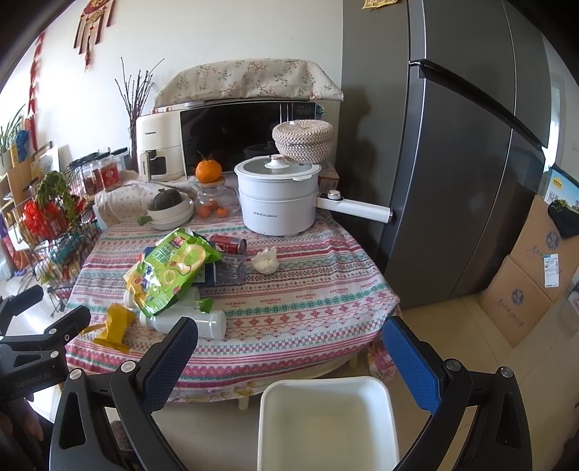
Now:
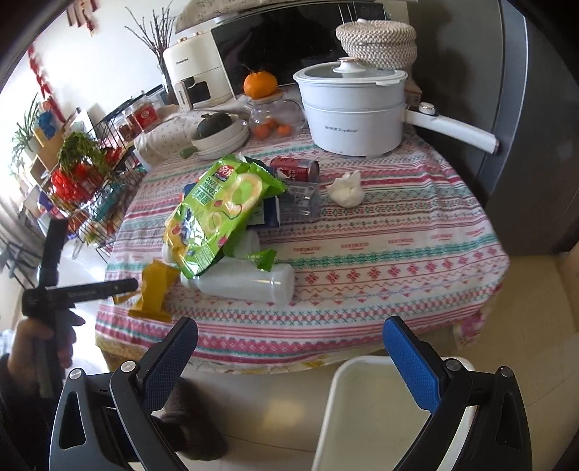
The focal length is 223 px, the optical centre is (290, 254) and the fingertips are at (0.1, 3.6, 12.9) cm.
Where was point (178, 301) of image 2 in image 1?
[135, 338]
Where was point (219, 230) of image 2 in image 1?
[173, 283]
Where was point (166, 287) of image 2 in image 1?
[126, 325]
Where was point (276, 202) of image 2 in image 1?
[213, 267]
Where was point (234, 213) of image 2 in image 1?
[185, 271]
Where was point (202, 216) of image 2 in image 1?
[160, 271]
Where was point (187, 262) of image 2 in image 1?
[147, 304]
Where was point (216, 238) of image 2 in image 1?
[171, 288]
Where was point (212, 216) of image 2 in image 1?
[168, 272]
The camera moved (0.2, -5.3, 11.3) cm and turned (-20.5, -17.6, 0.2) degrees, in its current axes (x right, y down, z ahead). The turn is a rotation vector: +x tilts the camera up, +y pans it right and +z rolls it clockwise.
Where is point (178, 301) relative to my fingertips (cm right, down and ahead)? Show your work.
In image 1: (135, 338)
Lens distortion: too large to triangulate
Estimated depth ≈ 31.5 cm
Right of the camera ≈ -17.7 cm
Down from the camera ≈ 7.3 cm
From the fingertips = (right, down, depth) − fingertips = (-17.7, 7.3, 31.5) − (0.1, 3.6, 12.9) = (-17.8, 3.7, 18.6) cm
Would the fingertips close on that exact spot? no
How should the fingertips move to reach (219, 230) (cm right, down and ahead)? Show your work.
In image 1: (173, 283)
Lens distortion: too large to triangulate
Estimated depth ≈ 27.0 cm
Right of the camera ≈ -9.0 cm
Down from the camera ≈ -3.0 cm
From the fingertips = (right, down, depth) − fingertips = (-9.0, -3.0, 27.0) − (0.1, 3.6, 12.9) = (-9.1, -6.6, 14.1) cm
Would the fingertips close on that exact spot? no
